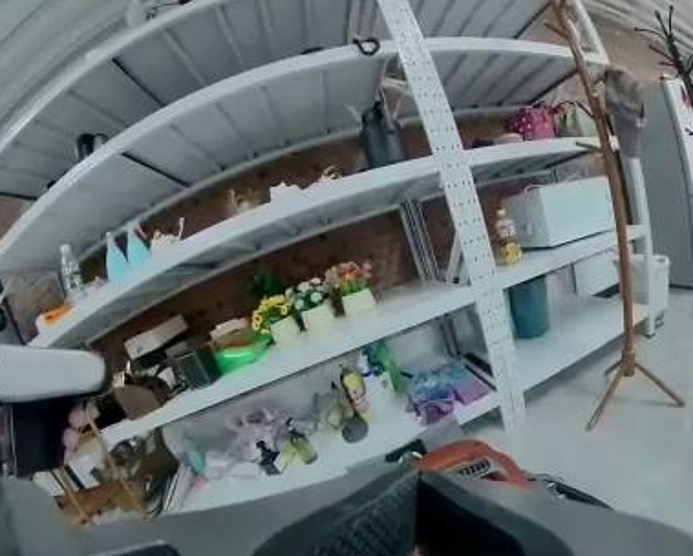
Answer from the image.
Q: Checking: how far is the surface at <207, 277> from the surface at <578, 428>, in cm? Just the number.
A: 175.8
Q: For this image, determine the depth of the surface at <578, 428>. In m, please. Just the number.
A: 0.658
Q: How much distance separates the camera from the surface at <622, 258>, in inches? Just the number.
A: 24.0
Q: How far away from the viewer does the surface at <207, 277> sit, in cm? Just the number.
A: 138.7
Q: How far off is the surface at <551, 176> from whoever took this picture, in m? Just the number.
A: 1.429
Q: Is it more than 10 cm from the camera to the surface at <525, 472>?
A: yes
